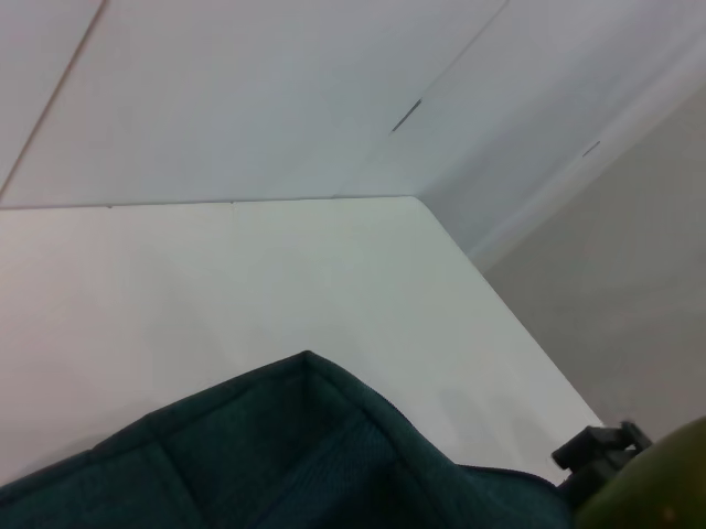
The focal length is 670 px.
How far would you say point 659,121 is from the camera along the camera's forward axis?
1.342 m

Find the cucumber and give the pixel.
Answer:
(651,485)

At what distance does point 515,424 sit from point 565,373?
2.891 feet

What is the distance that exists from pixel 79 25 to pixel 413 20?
0.271m

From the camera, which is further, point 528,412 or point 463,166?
point 463,166

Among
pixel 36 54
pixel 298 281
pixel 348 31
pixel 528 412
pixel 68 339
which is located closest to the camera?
pixel 36 54

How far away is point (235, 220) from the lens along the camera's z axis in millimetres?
598

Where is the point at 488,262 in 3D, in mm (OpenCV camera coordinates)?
(324, -11, 1536)

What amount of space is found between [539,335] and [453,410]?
959mm

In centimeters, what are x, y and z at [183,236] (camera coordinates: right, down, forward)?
(-13.0, -2.5, 53.9)

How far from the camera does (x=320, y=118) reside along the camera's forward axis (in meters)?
0.577

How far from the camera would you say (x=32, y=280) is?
418 millimetres

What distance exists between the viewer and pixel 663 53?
0.992 metres

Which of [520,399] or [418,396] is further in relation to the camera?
[520,399]

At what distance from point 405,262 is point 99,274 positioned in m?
0.388

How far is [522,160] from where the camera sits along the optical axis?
3.423ft

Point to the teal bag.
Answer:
(276, 452)

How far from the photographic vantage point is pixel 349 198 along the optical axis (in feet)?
2.538

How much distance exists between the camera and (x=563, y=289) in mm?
1494
